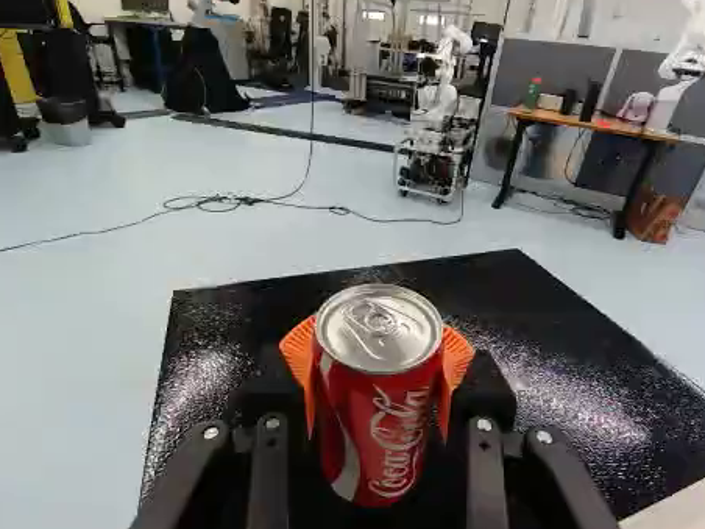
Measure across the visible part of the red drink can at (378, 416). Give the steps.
Actual size ≈ 12.0 cm
Edge pixels: (378, 284), (378, 506)
Apparent size = 506 - 284 = 222 px
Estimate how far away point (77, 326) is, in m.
1.460
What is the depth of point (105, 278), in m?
1.752
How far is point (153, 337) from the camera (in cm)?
145.6
